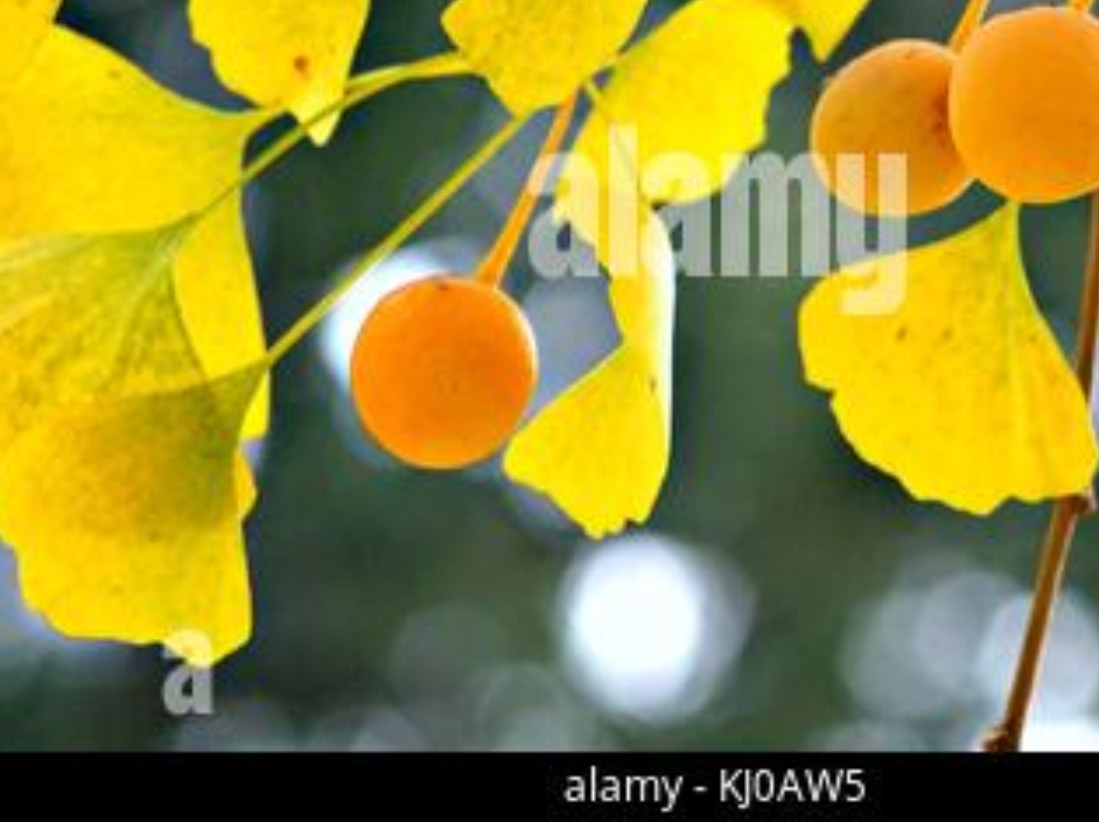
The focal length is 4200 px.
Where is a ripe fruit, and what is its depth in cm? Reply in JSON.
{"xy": [1044, 103], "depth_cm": 51.6}
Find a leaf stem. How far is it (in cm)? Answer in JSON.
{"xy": [337, 110], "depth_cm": 57.4}
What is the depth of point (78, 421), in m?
0.530
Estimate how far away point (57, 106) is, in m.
0.609
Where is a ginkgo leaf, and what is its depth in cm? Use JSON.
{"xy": [271, 19], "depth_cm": 57.0}
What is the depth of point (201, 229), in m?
0.588
